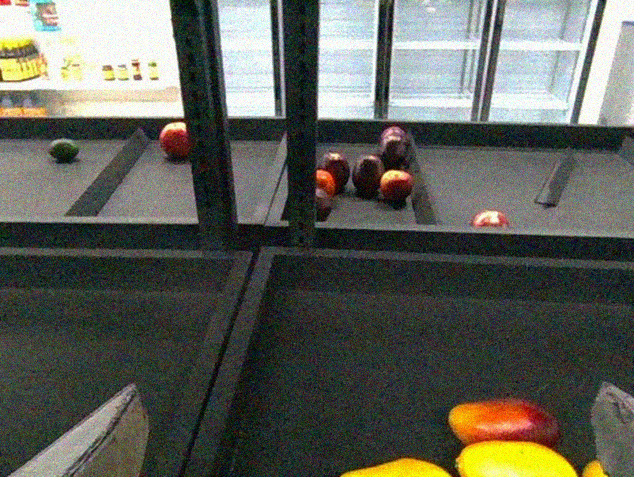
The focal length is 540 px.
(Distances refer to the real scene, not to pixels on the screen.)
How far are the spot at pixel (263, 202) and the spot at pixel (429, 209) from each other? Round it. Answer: 34 cm
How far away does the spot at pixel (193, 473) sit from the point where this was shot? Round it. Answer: 52 cm
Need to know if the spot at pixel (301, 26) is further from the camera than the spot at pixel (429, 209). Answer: No
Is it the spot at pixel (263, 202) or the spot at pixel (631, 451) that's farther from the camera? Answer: The spot at pixel (263, 202)
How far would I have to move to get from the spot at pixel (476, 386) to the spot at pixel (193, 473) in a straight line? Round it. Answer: 38 cm
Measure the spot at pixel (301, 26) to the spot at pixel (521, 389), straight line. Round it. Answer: 56 cm
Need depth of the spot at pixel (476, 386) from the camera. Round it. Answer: 70 cm
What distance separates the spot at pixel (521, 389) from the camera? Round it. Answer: 69 cm
